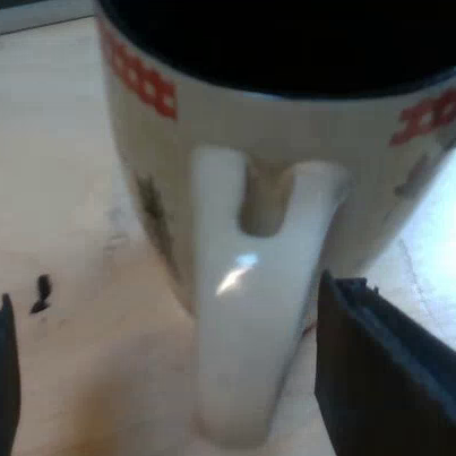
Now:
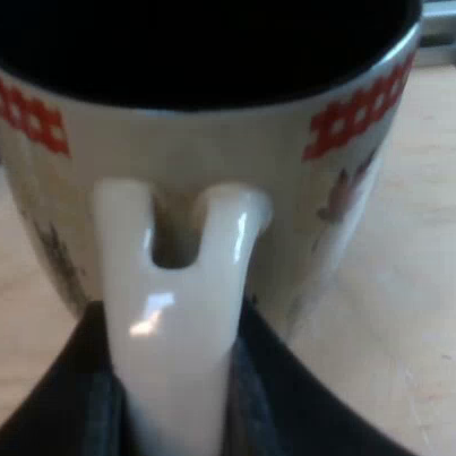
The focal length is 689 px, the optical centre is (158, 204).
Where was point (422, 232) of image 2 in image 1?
hidden
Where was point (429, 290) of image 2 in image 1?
hidden
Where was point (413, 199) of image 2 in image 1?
hidden
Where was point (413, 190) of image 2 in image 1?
hidden
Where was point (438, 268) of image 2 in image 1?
hidden
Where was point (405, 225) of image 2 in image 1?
hidden
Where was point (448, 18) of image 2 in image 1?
out of view
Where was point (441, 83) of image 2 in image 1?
out of view
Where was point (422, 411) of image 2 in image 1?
hidden
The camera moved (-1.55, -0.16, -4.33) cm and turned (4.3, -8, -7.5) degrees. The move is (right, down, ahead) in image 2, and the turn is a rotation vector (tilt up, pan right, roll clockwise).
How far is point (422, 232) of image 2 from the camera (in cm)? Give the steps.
In image 1: hidden, so can't triangulate
Depth ~ 27.5 cm
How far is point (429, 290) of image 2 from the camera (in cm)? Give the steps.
In image 1: hidden, so can't triangulate
Depth ~ 25.4 cm
